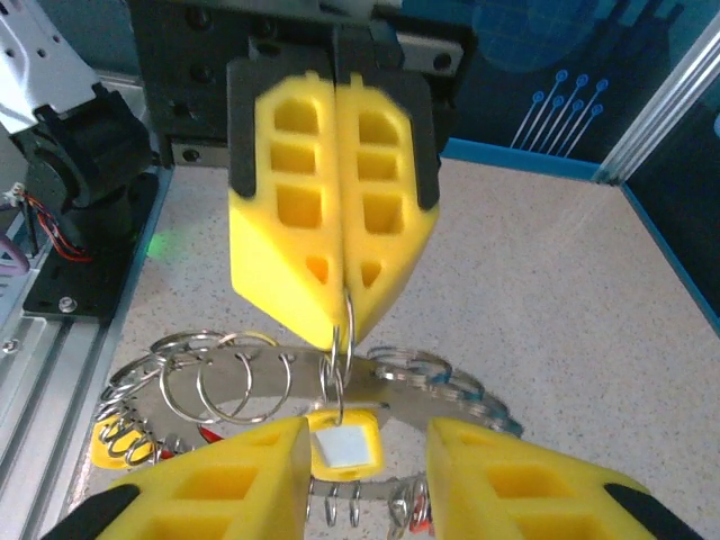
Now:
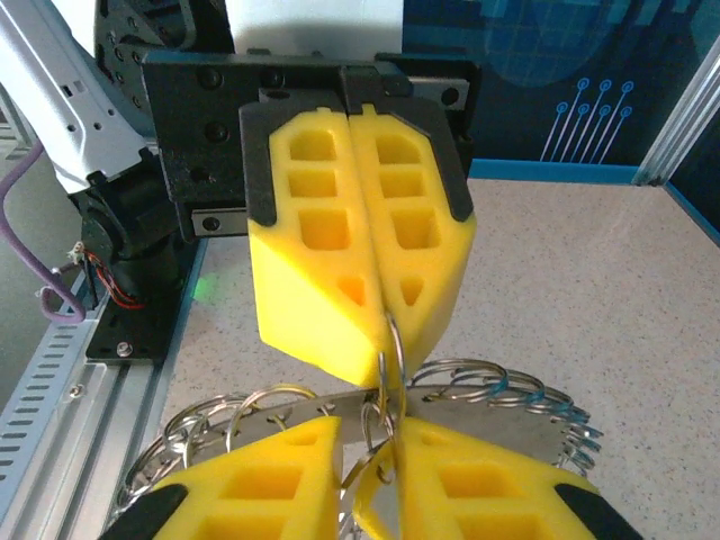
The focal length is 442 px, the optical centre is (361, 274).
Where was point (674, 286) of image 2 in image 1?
[619, 285]
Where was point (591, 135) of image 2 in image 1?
[561, 128]
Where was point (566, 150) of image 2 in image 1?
[536, 140]
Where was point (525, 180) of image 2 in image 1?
[494, 165]
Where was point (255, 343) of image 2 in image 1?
[212, 308]
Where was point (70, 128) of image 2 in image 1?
[9, 53]
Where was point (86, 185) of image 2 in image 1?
[31, 122]
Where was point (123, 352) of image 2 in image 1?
[65, 308]
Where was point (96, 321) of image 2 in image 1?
[35, 271]
